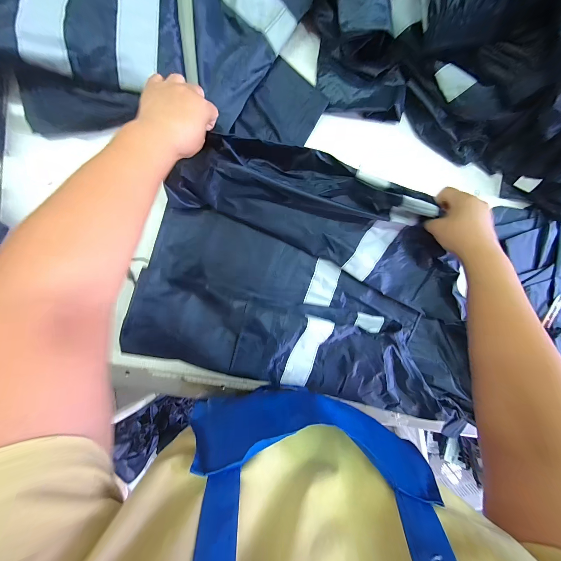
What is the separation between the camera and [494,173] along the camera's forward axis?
461 mm

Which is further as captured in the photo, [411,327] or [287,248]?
[411,327]

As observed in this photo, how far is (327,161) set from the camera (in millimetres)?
355

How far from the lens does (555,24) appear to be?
0.301m

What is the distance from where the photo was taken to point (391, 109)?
407 mm

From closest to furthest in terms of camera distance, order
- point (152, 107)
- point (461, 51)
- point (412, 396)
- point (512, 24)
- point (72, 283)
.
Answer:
1. point (72, 283)
2. point (152, 107)
3. point (512, 24)
4. point (461, 51)
5. point (412, 396)

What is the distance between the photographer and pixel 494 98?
0.377 meters

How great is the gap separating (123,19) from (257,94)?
0.201 metres

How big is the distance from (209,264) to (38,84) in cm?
35.3

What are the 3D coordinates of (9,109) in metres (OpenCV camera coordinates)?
(-0.443, -0.279, 0.385)

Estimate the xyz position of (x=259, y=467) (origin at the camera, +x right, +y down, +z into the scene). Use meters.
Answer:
(-0.016, 0.142, 0.179)

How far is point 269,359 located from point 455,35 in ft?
1.928

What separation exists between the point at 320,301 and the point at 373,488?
0.302 metres

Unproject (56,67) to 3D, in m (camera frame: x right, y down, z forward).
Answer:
(-0.312, -0.296, 0.328)

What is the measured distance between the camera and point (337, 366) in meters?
0.461

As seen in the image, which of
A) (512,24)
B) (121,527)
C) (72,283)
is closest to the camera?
(121,527)

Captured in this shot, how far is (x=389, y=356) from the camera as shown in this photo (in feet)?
1.510

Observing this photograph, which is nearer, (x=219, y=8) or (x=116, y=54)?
(x=116, y=54)

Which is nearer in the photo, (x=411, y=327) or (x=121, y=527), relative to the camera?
(x=121, y=527)

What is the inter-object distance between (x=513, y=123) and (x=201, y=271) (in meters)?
0.583

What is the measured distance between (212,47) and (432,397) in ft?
2.397

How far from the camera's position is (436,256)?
0.428 m

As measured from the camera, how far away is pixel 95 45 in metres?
0.323
